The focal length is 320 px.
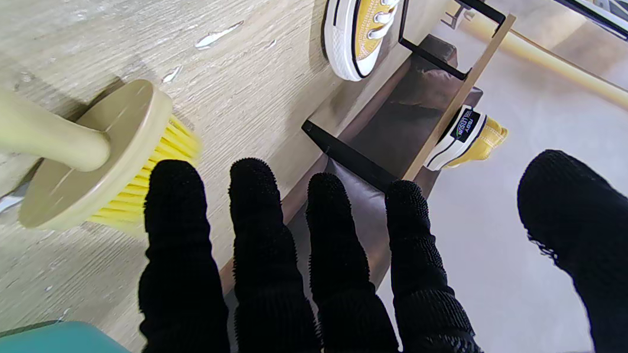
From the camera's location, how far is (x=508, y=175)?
2.133ft

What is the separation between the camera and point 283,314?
3.30 inches

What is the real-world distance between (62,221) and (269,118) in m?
0.22

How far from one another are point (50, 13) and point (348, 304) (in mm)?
154

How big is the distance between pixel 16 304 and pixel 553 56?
121.2cm

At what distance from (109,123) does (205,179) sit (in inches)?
5.97

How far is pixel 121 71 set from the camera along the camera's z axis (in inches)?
6.72

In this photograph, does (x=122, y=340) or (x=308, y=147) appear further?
(x=308, y=147)

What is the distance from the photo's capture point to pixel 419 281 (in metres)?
0.10

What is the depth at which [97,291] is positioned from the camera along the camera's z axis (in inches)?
10.53

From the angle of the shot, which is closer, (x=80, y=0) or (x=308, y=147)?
(x=80, y=0)

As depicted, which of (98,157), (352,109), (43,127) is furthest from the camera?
(352,109)

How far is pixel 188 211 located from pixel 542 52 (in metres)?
1.15

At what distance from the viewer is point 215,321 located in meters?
0.08

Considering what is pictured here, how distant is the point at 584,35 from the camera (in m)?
0.95

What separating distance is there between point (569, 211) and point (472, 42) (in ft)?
3.34

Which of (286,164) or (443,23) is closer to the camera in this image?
(286,164)

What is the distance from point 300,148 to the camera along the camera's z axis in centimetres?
51.1

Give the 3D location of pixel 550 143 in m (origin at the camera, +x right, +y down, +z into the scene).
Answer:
(0.556, -0.078, 0.710)

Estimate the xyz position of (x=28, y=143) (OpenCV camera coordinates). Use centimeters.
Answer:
(-10.4, -1.2, 12.6)

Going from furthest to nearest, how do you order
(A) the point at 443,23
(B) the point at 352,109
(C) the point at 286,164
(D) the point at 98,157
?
(A) the point at 443,23 → (B) the point at 352,109 → (C) the point at 286,164 → (D) the point at 98,157

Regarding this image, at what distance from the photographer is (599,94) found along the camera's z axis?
82.1 centimetres

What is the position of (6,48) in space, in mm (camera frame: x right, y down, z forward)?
(-112, -47, 124)
